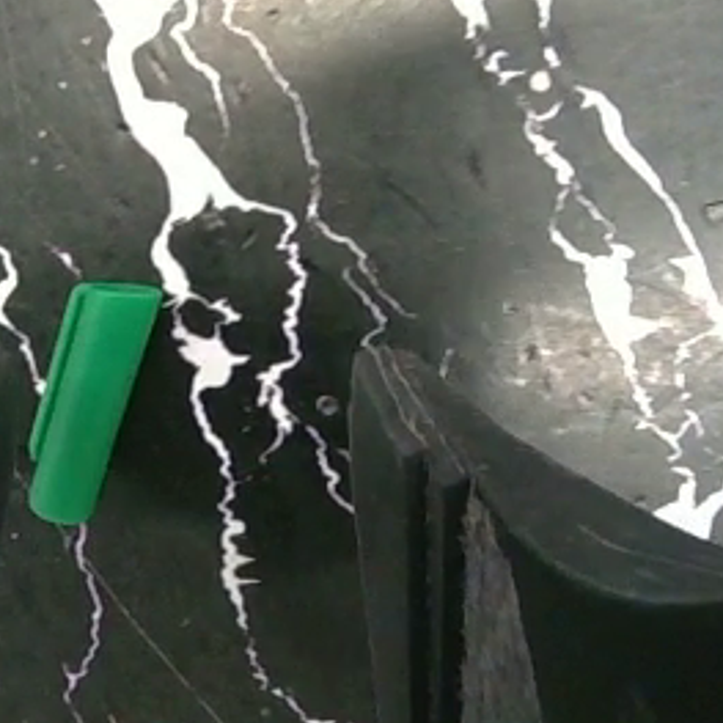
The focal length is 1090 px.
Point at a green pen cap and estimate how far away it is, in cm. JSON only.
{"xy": [108, 325], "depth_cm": 16.9}
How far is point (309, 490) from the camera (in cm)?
18.1
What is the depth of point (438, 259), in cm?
17.2
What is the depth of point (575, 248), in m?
0.17
